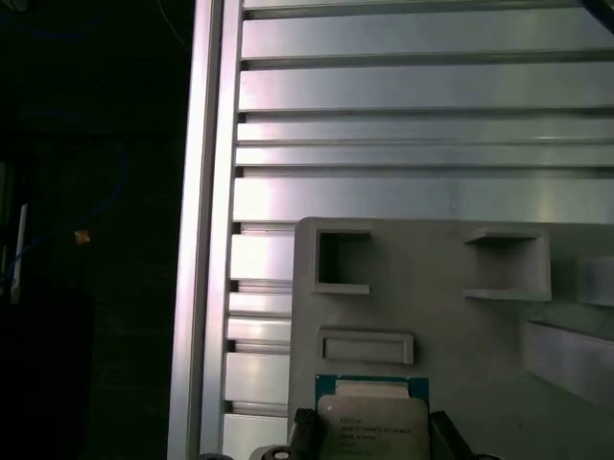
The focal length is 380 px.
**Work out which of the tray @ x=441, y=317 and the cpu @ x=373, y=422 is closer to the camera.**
the cpu

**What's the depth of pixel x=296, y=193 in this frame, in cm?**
25.9 centimeters

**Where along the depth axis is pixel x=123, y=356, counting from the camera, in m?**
1.070 meters

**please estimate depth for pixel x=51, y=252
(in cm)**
112.3 centimeters

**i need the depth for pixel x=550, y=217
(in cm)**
23.9 centimeters

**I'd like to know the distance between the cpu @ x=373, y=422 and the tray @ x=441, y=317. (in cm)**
12.7 centimeters

